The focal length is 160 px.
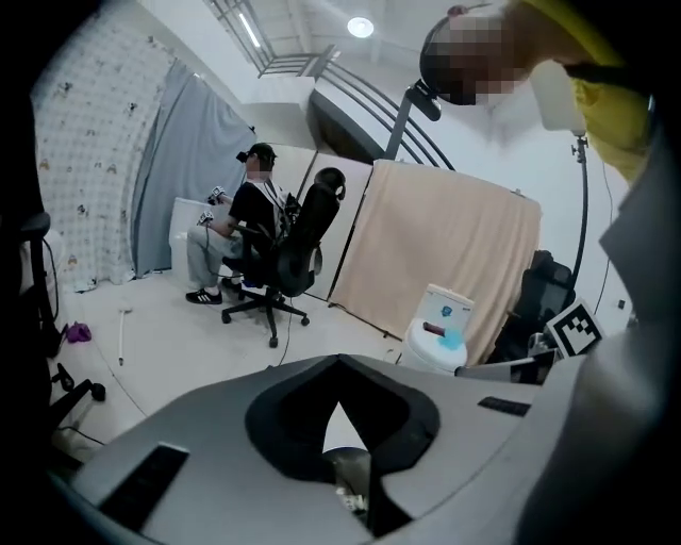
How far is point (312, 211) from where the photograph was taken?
2.532 ft

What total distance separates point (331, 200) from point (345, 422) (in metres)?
1.076

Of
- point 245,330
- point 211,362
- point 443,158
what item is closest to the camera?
point 211,362

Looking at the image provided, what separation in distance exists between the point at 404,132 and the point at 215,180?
7.664ft

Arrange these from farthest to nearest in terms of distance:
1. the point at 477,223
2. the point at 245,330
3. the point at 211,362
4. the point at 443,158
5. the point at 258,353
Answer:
the point at 443,158, the point at 477,223, the point at 245,330, the point at 258,353, the point at 211,362

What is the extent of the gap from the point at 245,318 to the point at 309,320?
0.488m

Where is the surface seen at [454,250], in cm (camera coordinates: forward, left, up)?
(125.2, -100.4, 20.5)

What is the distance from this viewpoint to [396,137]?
5.182 ft

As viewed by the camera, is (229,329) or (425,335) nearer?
(425,335)

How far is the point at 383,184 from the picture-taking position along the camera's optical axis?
1.511m

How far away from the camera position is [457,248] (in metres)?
1.242

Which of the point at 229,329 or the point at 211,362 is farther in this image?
the point at 229,329

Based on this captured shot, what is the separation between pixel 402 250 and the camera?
1.473m

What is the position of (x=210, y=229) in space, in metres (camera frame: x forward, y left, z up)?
(0.822, 0.822, 0.277)

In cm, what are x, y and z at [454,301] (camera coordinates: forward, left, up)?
(92.1, -74.1, -18.4)

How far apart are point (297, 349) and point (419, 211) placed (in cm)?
154.0

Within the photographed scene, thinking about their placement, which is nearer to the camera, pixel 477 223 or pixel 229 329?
pixel 229 329

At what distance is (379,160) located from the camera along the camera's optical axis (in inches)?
59.76

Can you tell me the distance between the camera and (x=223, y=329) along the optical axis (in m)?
0.834

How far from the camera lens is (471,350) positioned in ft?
4.072

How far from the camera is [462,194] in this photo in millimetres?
1179

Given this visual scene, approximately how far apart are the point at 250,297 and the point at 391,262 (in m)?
1.319

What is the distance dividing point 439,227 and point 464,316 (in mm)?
817
